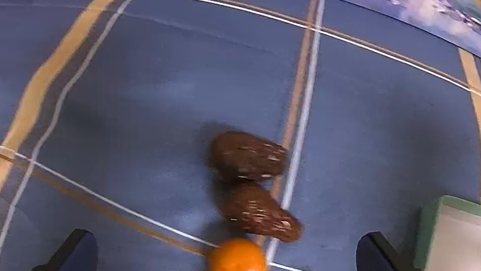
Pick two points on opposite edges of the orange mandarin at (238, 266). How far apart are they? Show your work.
Physical size ≈ 3.6 cm
Edges: (207, 266), (267, 266)
Size in the image = 267 − 207 = 60 px
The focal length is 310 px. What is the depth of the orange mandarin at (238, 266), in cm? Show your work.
Depth = focal length × physical size / size in the image = 310 × 3.6 / 60 = 18.6 cm
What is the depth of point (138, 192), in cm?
21.7
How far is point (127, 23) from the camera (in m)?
0.291
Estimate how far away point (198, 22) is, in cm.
29.1
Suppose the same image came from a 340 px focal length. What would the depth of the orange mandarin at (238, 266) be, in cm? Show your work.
Depth = focal length × physical size / size in the image = 340 × 3.6 / 60 = 20.4 cm
